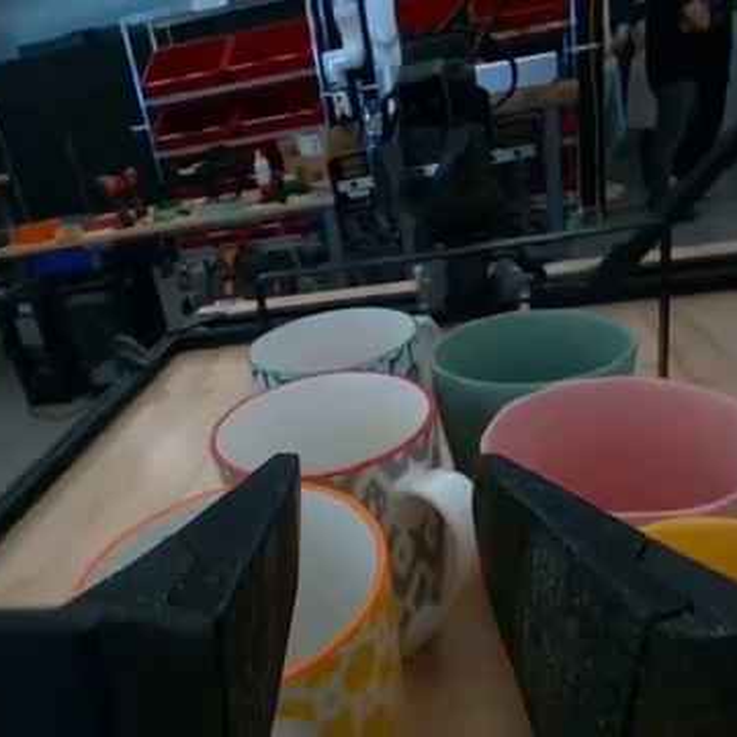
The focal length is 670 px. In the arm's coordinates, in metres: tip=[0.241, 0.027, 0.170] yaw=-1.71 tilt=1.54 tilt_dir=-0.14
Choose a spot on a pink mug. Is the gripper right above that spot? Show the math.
Pink mug: pixel (654, 447)
Where the gripper would land: below the image
Gap right in the image ≈ 0.097 m
Gap up in the image ≈ 0.124 m
Image right, in the arm's axes = (cos(yaw), sin(yaw)) = (cos(-1.71), sin(-1.71)) = (-0.139, -0.990)
Image up, in the arm's axes = (-sin(yaw), cos(yaw)) = (0.990, -0.139)
Move = gap right * image right + gap up * image up = 0.097 * (-0.139, -0.990) + 0.124 * (0.990, -0.139) = (0.109, -0.113) m
New position = tip + move = (0.241, 0.027) + (0.109, -0.113) = (0.350, -0.086) m
Distance to move = sqrt(0.109^2 + (-0.113)^2) = 0.157 m
Lined up (within 0.02 m)? 0.157 >= 0.02, so no
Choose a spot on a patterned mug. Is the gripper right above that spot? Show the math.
Patterned mug: pixel (340, 686)
Where the gripper would land: below the image
Gap right in the image ≈ -0.018 m
Gap up in the image ≈ 0.017 m
Image right, in the arm's axes = (cos(yaw), sin(yaw)) = (cos(-1.71), sin(-1.71)) = (-0.139, -0.990)
Image up, in the arm's axes = (-sin(yaw), cos(yaw)) = (0.990, -0.139)
Move = gap right * image right + gap up * image up = -0.018 * (-0.139, -0.990) + 0.017 * (0.990, -0.139) = (0.019, 0.015) m
New position = tip + move = (0.241, 0.027) + (0.019, 0.015) = (0.260, 0.042) m
Distance to move = sqrt(0.019^2 + 0.015^2) = 0.024 m
Lined up (within 0.02 m)? 0.024 >= 0.02, so no
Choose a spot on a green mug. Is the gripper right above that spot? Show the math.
Green mug: pixel (512, 351)
Where the gripper would land: below the image
Gap right in the image ≈ 0.068 m
Gap up in the image ≈ 0.225 m
Image right, in the arm's axes = (cos(yaw), sin(yaw)) = (cos(-1.71), sin(-1.71)) = (-0.139, -0.990)
Image up, in the arm's axes = (-sin(yaw), cos(yaw)) = (0.990, -0.139)
Move = gap right * image right + gap up * image up = 0.068 * (-0.139, -0.990) + 0.225 * (0.990, -0.139) = (0.213, -0.099) m
New position = tip + move = (0.241, 0.027) + (0.213, -0.099) = (0.454, -0.072) m
Distance to move = sqrt(0.213^2 + (-0.099)^2) = 0.235 m
Lined up (within 0.02 m)? 0.235 >= 0.02, so no
